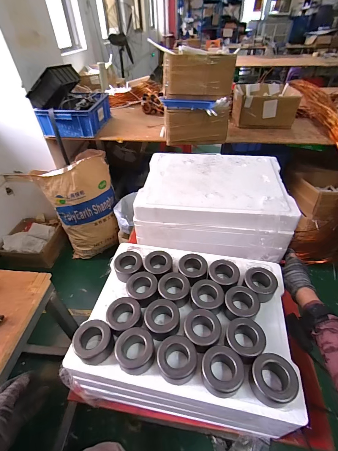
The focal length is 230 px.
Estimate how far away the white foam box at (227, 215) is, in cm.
64.0
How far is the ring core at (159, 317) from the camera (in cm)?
40.7
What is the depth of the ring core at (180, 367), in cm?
36.3
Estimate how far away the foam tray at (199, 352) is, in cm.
42.3
